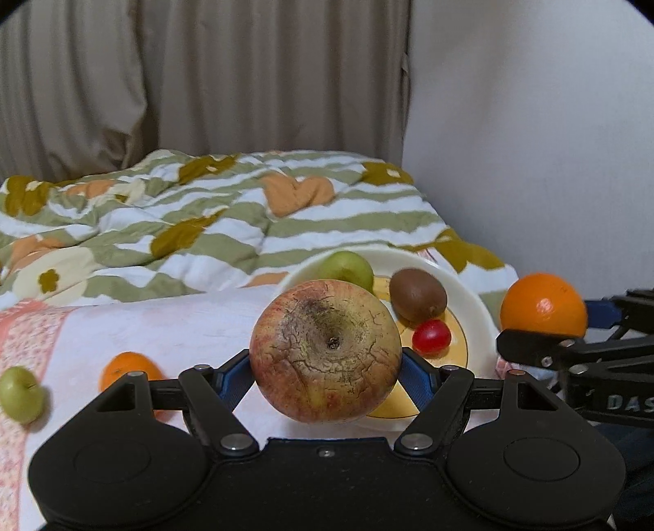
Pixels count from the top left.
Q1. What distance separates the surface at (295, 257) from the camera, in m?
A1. 0.659m or so.

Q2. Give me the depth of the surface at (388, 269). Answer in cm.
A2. Looks like 32.4cm.

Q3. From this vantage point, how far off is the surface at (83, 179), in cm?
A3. The surface at (83, 179) sits about 94.0cm away.

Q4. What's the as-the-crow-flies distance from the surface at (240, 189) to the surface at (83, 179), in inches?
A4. Estimated: 31.7in.

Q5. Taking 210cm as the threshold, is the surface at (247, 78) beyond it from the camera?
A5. no

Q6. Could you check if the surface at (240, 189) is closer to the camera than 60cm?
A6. no

